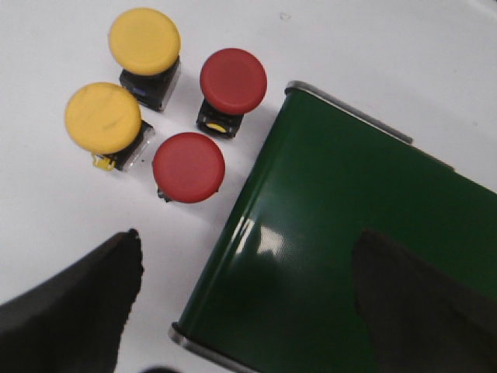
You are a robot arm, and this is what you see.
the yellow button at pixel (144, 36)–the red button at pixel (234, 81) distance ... 0.054m
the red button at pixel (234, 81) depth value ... 0.213m
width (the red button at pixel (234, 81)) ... 0.037m
